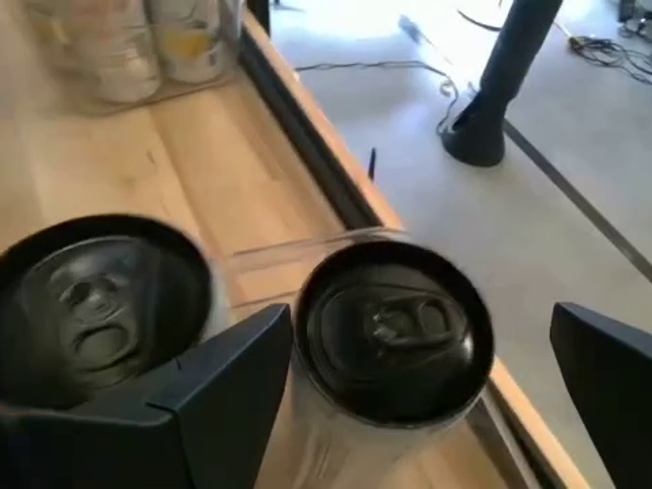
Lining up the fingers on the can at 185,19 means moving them 16.9 cm left and 10.0 cm up.
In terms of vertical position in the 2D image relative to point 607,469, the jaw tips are further up.
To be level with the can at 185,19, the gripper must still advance 28.9 cm.
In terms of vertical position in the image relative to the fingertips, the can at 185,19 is further up.
